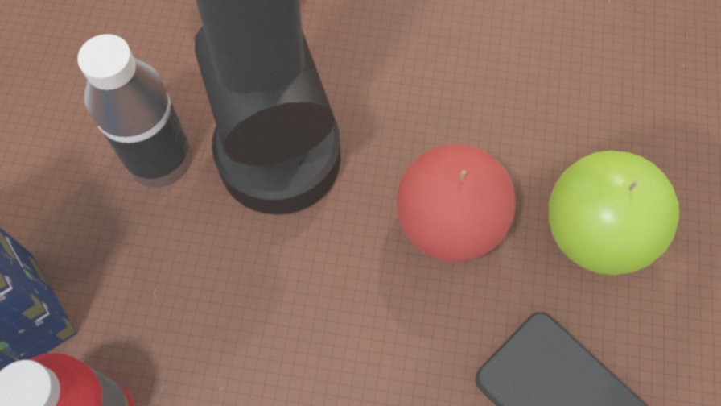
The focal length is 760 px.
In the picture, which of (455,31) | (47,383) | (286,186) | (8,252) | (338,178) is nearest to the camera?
(47,383)

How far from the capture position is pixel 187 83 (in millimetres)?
588

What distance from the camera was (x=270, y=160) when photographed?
477mm

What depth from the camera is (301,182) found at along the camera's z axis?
1.692ft

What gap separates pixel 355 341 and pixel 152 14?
31.4 centimetres

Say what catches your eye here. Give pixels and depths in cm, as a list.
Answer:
- bottle (133, 112): 46.6 cm

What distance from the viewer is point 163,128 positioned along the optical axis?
0.50 m

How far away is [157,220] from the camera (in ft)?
1.78

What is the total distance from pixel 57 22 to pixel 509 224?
396 mm

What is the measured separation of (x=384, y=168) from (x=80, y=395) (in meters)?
0.26

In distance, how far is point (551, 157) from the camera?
22.12 inches

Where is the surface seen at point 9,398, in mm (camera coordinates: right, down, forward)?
(-177, 98, 381)

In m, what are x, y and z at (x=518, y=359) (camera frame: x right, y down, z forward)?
(0.103, 0.102, 0.494)

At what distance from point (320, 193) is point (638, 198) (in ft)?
0.69

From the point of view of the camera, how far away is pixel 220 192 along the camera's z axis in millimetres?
551

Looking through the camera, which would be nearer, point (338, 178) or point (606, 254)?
point (606, 254)

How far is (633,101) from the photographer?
0.58 m

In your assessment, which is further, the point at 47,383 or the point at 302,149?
the point at 302,149
